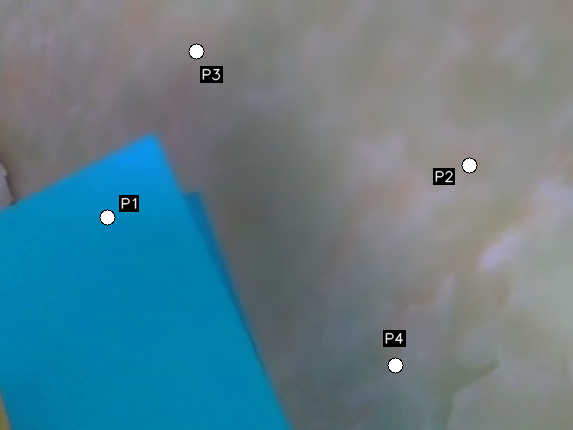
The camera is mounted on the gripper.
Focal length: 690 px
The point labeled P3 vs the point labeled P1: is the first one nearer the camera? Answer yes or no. no
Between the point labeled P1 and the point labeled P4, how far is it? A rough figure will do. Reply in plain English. I get 4 inches.
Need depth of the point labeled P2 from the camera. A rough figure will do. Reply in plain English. I'd estimate 8 inches.
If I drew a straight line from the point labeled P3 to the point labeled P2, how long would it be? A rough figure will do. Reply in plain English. 5 inches
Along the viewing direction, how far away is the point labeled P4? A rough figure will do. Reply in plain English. The point labeled P4 sits about 9 inches away.
